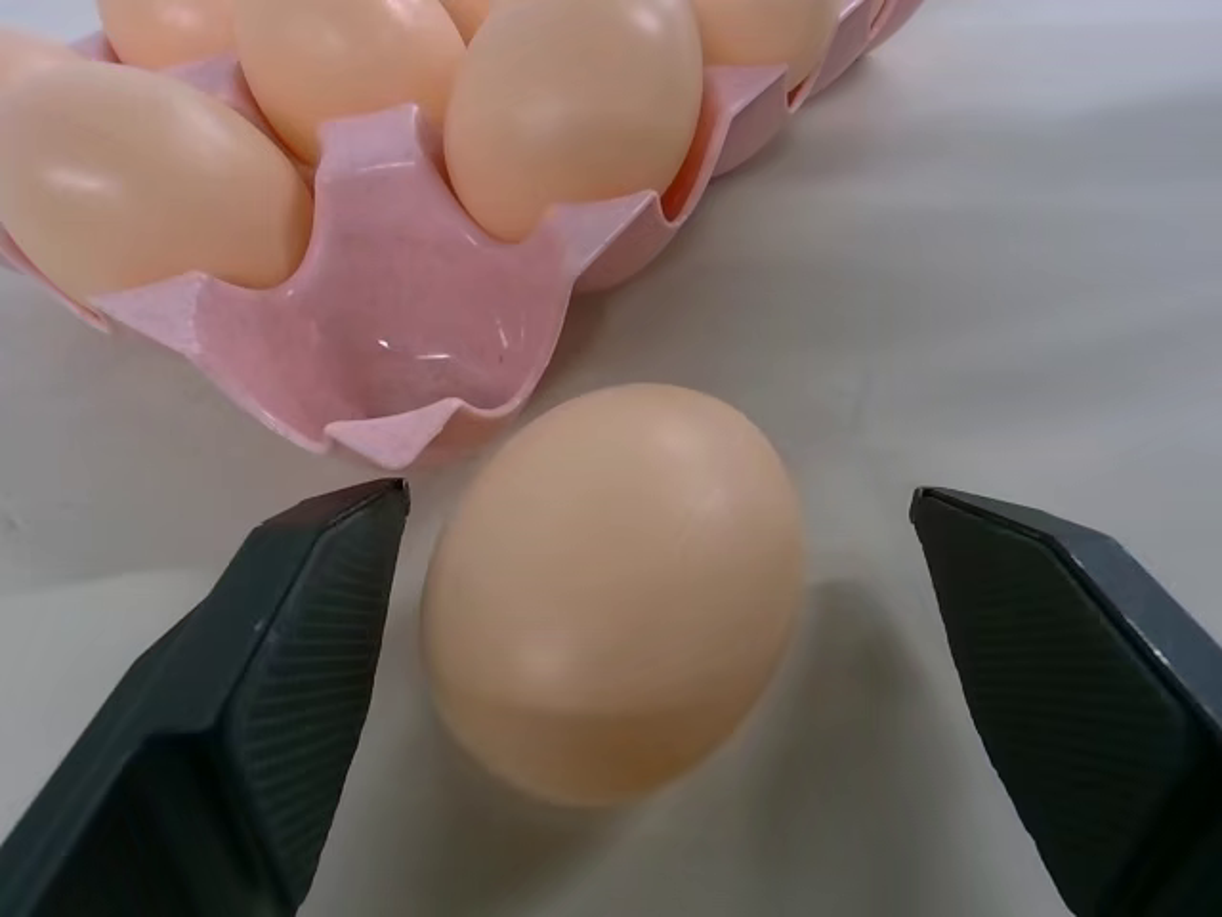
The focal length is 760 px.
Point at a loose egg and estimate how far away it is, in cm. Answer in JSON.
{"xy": [613, 593], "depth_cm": 7.4}
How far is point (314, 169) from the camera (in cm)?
13.0
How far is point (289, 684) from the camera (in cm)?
6.4
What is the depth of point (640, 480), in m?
0.08
